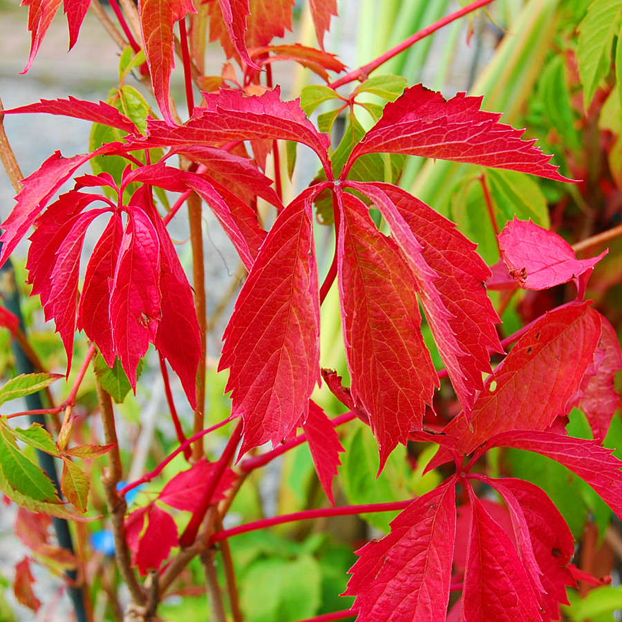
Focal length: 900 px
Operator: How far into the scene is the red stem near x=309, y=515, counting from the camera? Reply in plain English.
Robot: The red stem near x=309, y=515 is at a depth of 37.8 centimeters.
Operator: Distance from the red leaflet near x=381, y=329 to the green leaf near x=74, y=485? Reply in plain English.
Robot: A straight line from the green leaf near x=74, y=485 to the red leaflet near x=381, y=329 would be 13.4 centimeters long.
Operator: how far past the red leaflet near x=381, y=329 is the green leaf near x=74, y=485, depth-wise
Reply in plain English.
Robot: Taking the red leaflet near x=381, y=329 as the reference, the green leaf near x=74, y=485 is farther away by 4.6 centimeters.
